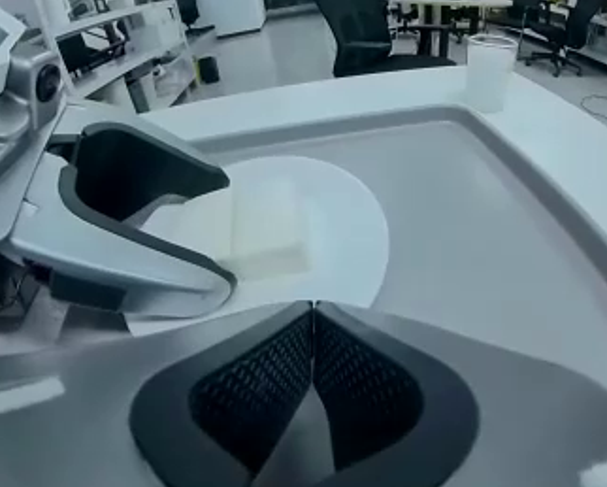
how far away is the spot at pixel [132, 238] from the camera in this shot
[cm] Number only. 10.8
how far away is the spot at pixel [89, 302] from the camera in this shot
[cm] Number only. 10.5
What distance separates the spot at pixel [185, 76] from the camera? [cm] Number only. 247.0
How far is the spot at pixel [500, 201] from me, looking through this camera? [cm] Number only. 15.1
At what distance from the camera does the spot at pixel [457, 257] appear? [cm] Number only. 13.6
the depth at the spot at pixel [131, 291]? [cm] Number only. 10.9
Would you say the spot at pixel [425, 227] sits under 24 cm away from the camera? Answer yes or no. yes
